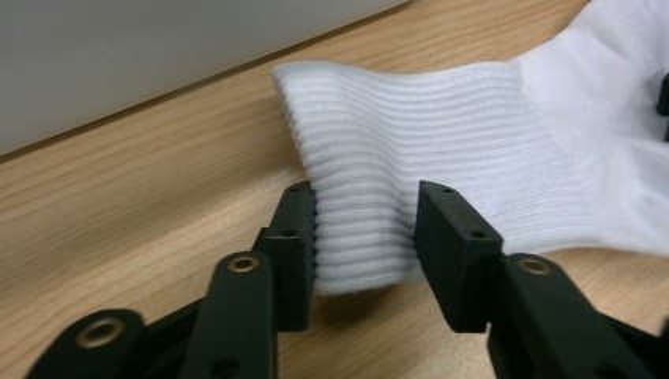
When you look at this photo, can you tell me which of the two, the ribbed cuff at x=366, y=229 or the surface at x=384, y=291, is positioned farther away from the camera that took it? Format: JSON
=> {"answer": "surface at x=384, y=291"}
From the camera, how far is the surface at x=545, y=158 (centimetres)? Format: JSON
=> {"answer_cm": 17.3}
Estimate how far from the lens the surface at x=564, y=103 is. Give it in centimetres. Format: JSON
=> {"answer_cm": 19.0}
What's the depth to the surface at x=210, y=130 (centimetres)? Format: JSON
=> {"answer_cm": 15.6}
Tell me the distance from the viewpoint to the surface at x=587, y=193. Give it in centimetres. Format: JSON
=> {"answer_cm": 17.0}
